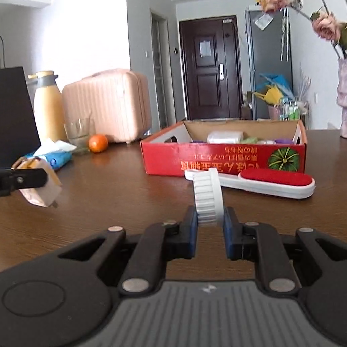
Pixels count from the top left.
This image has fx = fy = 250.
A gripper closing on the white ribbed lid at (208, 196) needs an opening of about 0.015 m.
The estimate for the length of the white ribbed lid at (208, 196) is 0.031 m.
